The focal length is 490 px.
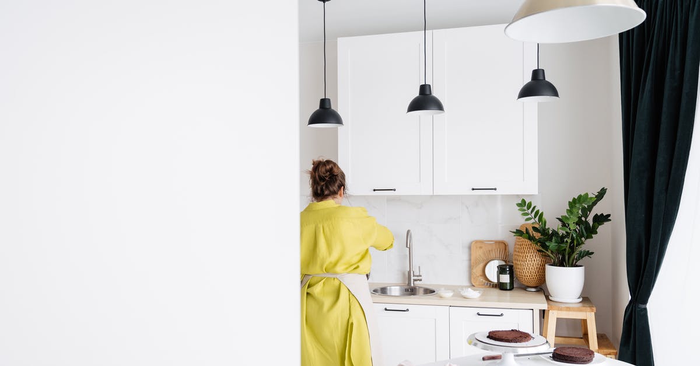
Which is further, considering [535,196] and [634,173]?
[535,196]

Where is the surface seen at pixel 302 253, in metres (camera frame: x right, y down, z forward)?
(-0.21, 0.31, 2.14)

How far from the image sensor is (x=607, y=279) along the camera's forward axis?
9.12 ft

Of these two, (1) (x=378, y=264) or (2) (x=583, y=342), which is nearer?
(2) (x=583, y=342)

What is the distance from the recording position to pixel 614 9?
1.04 metres

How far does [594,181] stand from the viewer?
2.84 meters

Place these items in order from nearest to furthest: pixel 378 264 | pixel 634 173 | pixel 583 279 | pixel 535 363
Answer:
pixel 535 363 → pixel 634 173 → pixel 583 279 → pixel 378 264

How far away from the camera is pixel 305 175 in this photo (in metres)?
3.29

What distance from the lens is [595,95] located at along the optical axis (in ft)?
9.30

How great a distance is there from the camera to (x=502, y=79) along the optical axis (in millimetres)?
2652

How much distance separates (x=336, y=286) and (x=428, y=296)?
0.73 m

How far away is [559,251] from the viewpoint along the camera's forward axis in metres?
2.57

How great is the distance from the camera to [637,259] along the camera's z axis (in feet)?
7.09

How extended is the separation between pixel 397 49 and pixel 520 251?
1329 mm

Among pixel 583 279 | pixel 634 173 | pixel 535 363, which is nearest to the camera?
pixel 535 363

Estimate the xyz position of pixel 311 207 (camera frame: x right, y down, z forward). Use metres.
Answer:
(-0.17, 0.11, 2.17)

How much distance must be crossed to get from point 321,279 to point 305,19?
154 centimetres

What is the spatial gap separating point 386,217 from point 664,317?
1.57 meters

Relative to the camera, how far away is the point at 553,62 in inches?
113

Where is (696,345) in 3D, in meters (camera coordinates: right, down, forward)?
(1.24, 0.58, 1.76)

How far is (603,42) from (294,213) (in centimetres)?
308

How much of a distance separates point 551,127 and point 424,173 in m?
0.82

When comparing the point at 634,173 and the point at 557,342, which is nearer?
the point at 634,173
